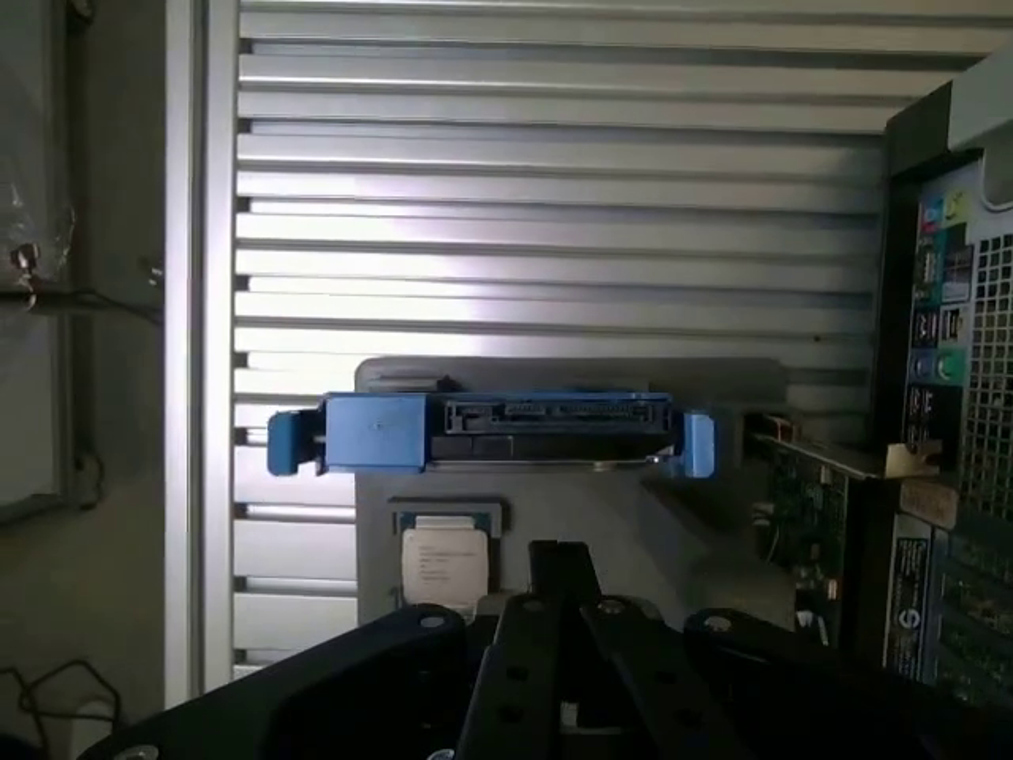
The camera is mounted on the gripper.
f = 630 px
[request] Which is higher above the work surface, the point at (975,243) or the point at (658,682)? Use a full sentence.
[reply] Of the point at (975,243) and the point at (658,682), the point at (658,682) is higher.
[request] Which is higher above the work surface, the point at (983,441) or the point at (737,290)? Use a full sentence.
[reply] The one that's higher is the point at (983,441).
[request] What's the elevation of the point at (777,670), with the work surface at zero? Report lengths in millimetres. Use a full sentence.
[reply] The point at (777,670) is 227mm above the work surface.
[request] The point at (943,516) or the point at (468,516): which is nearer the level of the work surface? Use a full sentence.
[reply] Of the point at (943,516) and the point at (468,516), the point at (468,516) is lower.
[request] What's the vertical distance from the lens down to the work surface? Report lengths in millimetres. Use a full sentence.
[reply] The camera is 319mm above the work surface.
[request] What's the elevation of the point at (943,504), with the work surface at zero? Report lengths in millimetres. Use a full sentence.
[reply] The point at (943,504) is 52mm above the work surface.
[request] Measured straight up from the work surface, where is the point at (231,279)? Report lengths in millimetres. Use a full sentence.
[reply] The point at (231,279) is 0mm above the work surface.
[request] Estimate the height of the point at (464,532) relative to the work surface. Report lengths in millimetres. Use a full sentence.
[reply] Measured up from the work surface, the point at (464,532) is at 20mm.
